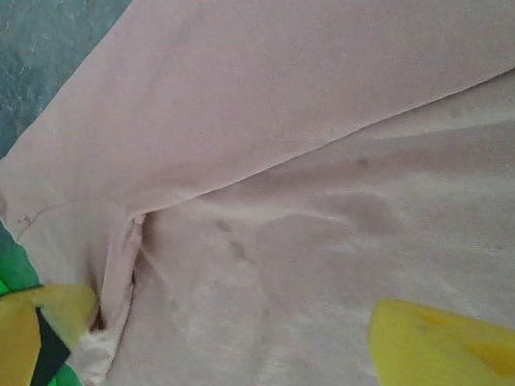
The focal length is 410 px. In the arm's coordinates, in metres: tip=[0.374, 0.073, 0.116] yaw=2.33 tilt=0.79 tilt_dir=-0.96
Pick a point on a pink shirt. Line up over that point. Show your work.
Pink shirt: at (332, 212)
Going straight down, the gripper lands at: (377, 195)
Offset right in the image ≈ -0.018 m
Offset up in the image ≈ -0.013 m
Image right, in the arm's axes = (cos(yaw), sin(yaw)) = (cos(2.33), sin(2.33)) = (-0.688, 0.725)
Image up, in the arm's axes = (-sin(yaw), cos(yaw)) = (-0.725, -0.688)
Move = offset right × image right + offset up × image up = -0.018 × (-0.688, 0.725) + (-0.013) × (-0.725, -0.688) = (0.022, -0.004) m
Goal = tip + move = (0.374, 0.073) + (0.022, -0.004) = (0.396, 0.069) m
Distance to move = √(0.022² + (-0.004)²) = 0.022 m
Lined up before the move (within 0.02 m)? 0.022 ≥ 0.02, so no
